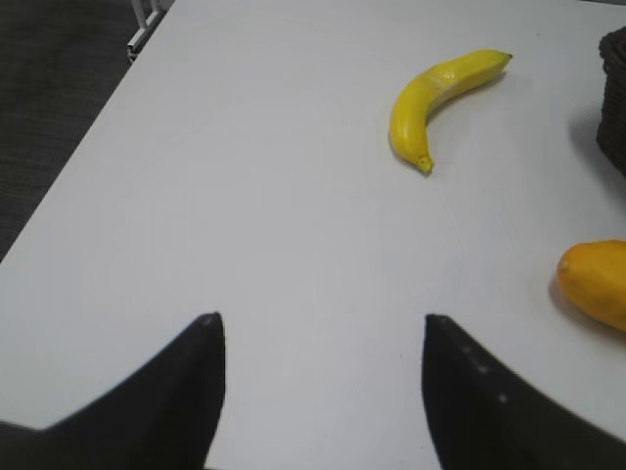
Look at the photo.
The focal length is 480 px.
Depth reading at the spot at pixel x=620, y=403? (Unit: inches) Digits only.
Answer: 12.5
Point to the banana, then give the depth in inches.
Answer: x=440, y=94, 18.3 inches
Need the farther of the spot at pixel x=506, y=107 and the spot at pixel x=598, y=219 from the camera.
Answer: spot at pixel x=506, y=107
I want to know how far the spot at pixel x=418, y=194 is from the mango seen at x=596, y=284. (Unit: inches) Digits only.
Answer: 6.1
